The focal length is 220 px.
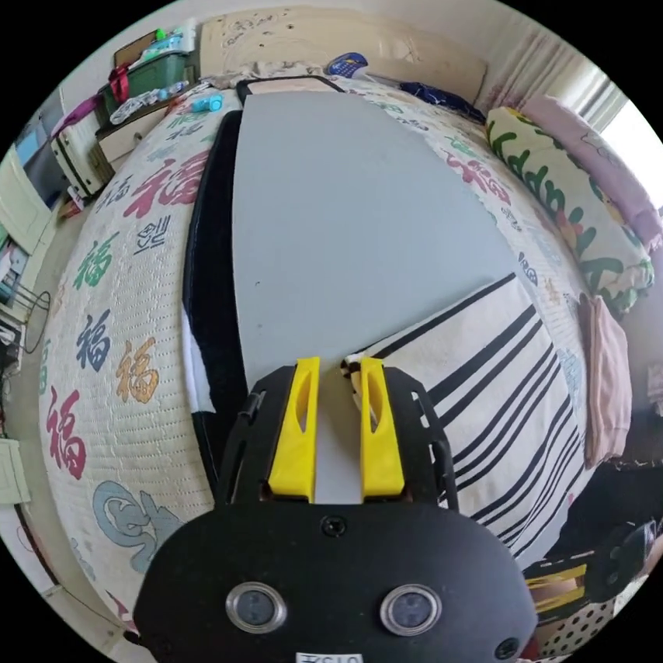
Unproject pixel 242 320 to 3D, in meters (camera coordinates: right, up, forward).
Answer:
(-0.095, 0.013, 0.222)

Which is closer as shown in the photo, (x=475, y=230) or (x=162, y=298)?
(x=162, y=298)

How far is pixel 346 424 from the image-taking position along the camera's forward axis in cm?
20.0

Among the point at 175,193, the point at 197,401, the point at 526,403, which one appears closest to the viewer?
the point at 197,401

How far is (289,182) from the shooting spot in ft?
1.03

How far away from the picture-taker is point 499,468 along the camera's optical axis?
198 millimetres

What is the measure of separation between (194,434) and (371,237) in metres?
0.32

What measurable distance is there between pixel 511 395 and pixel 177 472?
1.419ft

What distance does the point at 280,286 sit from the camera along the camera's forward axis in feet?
0.79

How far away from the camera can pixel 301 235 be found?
27.0cm

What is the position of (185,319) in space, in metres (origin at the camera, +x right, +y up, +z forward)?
(-0.169, 0.017, 0.220)

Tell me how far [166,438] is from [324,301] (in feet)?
0.77

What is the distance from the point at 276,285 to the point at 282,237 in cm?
7.3

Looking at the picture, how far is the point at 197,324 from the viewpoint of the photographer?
220 millimetres

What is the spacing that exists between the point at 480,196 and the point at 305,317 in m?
0.56

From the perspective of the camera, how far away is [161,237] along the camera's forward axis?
0.874 ft

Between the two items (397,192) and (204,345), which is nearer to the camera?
(204,345)

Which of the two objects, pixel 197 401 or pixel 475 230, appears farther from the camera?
pixel 475 230

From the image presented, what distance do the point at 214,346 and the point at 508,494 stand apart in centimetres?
43.0

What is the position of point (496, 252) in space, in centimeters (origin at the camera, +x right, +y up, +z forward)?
(31.1, 15.9, 33.1)

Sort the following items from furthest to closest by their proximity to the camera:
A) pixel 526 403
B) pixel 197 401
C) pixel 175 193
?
pixel 175 193
pixel 526 403
pixel 197 401

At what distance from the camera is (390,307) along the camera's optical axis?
9.83 inches

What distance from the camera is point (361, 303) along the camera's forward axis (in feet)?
0.81
